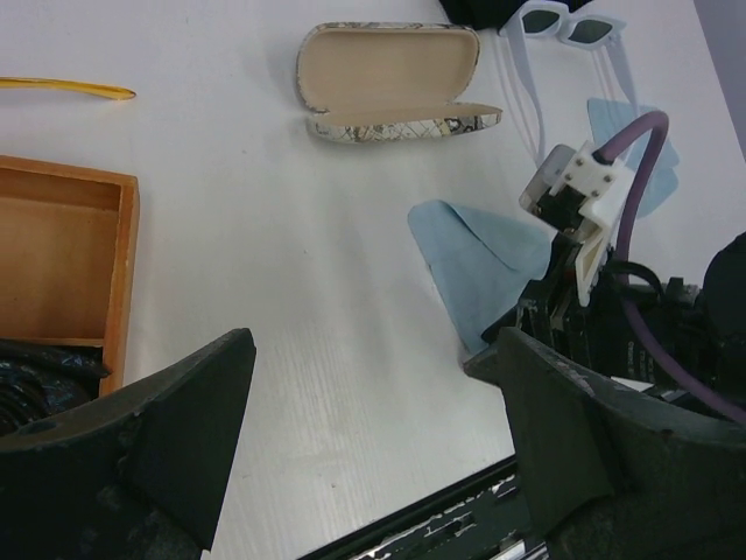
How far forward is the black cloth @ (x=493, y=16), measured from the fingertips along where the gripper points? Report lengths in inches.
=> 14.5 inches
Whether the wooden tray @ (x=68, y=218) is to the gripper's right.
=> No
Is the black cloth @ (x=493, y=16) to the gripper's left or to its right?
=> Right
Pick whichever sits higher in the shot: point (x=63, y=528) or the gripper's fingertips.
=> The gripper's fingertips
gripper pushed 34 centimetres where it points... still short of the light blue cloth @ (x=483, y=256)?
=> No
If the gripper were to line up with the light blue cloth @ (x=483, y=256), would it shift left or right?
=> Right
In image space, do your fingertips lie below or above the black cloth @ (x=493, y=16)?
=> Below
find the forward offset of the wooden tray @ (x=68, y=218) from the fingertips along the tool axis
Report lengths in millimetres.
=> 112 millimetres
